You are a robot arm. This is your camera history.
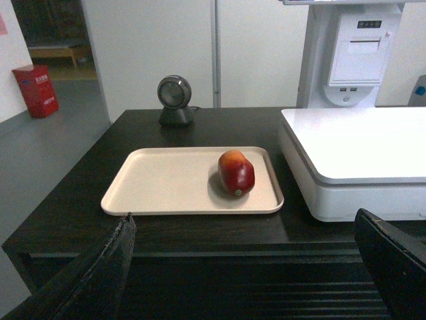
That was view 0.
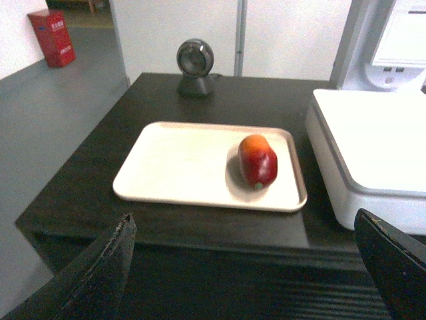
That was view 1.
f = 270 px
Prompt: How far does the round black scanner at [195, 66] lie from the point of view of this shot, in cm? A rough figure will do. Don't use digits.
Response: sixty-six centimetres

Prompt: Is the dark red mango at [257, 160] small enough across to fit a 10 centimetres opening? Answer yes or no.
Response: yes

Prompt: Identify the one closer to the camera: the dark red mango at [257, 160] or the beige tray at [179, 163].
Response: the dark red mango

